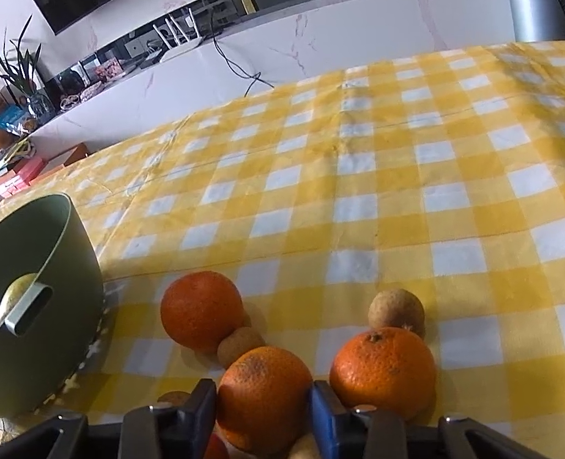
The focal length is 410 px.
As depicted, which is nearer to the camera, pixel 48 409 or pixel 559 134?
pixel 48 409

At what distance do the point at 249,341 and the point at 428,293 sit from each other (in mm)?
97

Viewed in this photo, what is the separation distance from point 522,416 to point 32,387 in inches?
10.71

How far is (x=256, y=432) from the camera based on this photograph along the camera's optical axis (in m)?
0.126

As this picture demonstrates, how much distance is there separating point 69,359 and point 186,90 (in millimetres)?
1663

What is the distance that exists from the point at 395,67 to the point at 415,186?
0.239 metres

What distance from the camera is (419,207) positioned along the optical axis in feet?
0.849

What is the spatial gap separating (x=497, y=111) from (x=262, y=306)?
0.839 ft

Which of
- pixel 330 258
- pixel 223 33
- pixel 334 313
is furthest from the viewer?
pixel 223 33

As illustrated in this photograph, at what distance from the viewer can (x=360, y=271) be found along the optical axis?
234mm

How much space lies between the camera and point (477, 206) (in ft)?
0.790

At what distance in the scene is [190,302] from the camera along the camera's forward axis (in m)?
0.211

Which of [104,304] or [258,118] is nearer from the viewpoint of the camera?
[104,304]

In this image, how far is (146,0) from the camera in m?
1.673

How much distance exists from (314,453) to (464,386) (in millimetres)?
79

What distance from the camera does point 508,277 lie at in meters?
0.194

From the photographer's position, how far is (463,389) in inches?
6.32

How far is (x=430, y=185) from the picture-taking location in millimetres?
271

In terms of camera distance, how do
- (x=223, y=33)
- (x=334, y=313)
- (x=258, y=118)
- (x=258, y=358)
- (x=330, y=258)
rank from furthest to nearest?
(x=223, y=33)
(x=258, y=118)
(x=330, y=258)
(x=334, y=313)
(x=258, y=358)

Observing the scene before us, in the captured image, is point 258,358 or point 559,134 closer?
point 258,358

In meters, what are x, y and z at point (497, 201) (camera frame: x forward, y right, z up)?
(0.237, 0.136, 0.022)

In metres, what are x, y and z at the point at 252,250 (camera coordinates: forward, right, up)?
(0.282, -0.020, -0.015)

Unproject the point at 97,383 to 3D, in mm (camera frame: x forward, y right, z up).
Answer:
(235, -121, -97)
